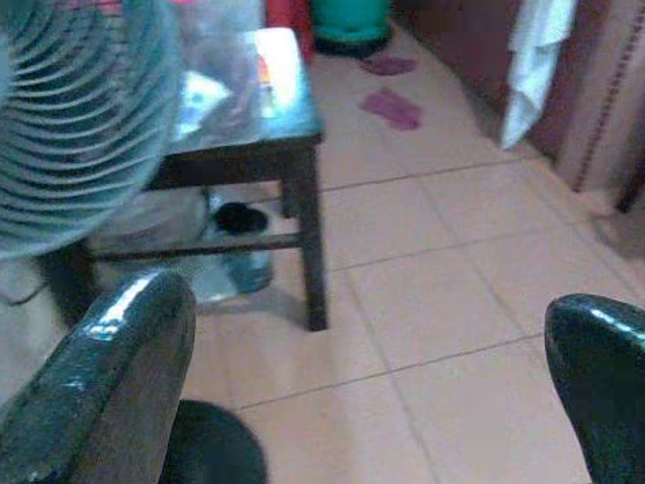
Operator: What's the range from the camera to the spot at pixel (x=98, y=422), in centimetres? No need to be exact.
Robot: The depth is 6 cm.
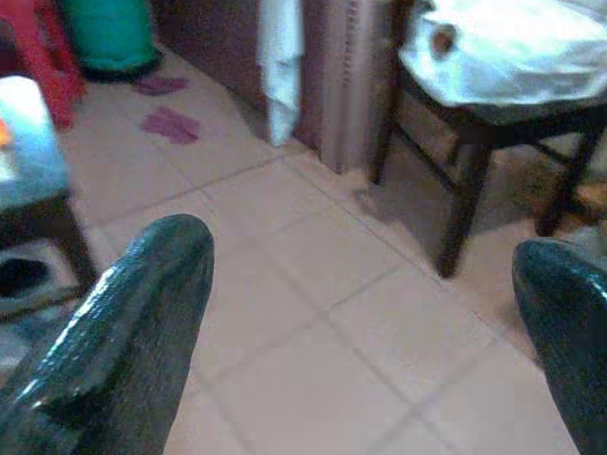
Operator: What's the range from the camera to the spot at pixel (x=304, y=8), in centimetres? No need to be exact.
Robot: The depth is 119 cm.
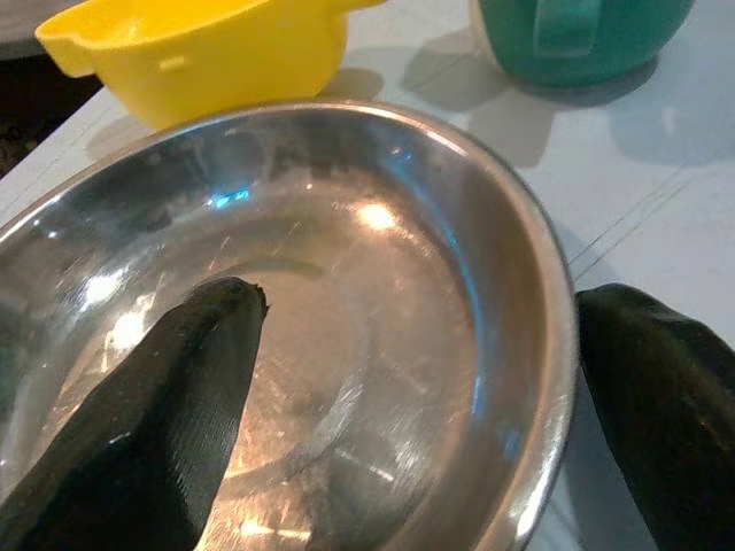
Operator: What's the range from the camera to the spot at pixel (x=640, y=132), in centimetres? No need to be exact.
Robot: The depth is 15 cm.
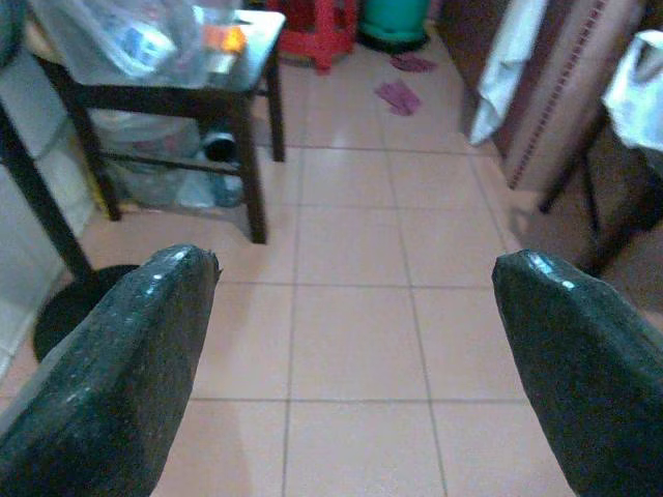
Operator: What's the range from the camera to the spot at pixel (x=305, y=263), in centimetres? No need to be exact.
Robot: The depth is 102 cm.
